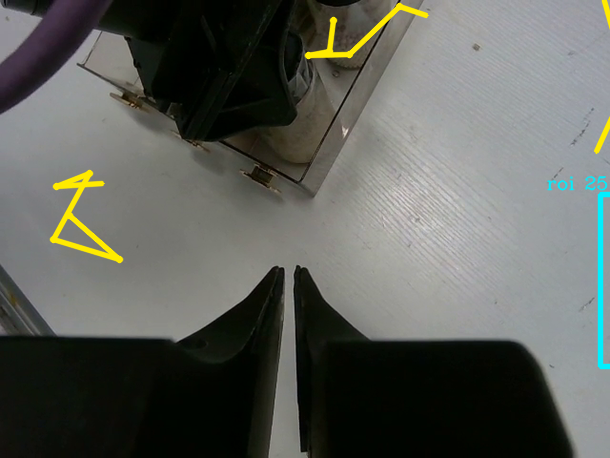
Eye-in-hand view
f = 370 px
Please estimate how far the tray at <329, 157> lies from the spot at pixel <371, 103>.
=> 2.5 inches.
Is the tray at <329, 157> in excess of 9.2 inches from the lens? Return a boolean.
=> True
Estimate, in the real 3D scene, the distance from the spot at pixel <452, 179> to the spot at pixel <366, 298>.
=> 4.9 inches.
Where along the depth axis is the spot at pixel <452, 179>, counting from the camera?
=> 12.4 inches.
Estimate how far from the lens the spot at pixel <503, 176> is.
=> 12.1 inches.
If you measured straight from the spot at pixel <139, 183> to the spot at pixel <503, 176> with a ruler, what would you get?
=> 13.6 inches.
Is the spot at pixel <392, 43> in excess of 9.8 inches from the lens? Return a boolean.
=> True
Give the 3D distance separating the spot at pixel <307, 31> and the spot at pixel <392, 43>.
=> 3.1 inches.
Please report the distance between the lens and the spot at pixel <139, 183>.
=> 15.2 inches.
